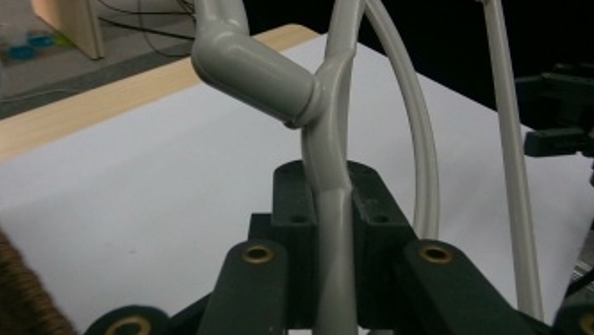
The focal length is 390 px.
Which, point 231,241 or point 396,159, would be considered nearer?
point 231,241

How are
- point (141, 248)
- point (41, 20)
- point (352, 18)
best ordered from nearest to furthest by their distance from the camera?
1. point (352, 18)
2. point (141, 248)
3. point (41, 20)

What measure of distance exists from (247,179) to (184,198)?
7.1cm

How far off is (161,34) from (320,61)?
1448 mm

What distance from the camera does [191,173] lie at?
1.361 ft

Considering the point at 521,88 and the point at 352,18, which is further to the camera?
the point at 521,88

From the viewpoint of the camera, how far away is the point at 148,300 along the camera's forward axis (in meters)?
0.308

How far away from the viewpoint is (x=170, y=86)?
54.5cm

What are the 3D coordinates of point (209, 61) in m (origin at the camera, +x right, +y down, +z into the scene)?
(-0.015, -0.019, 0.067)

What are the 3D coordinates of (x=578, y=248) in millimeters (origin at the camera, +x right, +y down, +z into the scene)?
(315, 91, 436)

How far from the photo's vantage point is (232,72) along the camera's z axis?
6.8 cm

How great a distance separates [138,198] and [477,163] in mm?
419

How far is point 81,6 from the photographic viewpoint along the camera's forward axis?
1.436 m

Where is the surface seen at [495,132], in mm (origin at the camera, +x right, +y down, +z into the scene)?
(292, -52, 574)

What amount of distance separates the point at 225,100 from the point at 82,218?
238 millimetres

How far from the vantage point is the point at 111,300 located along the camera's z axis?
0.303 meters

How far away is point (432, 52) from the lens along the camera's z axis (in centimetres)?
105.2

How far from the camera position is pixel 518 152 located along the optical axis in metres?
0.213

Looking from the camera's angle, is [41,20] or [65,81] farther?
[41,20]

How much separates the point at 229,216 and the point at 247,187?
4.3 centimetres

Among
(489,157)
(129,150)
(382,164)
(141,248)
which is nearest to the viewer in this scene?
(141,248)

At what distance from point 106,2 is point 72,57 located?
1.146 ft

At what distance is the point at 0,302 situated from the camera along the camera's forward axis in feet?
0.931
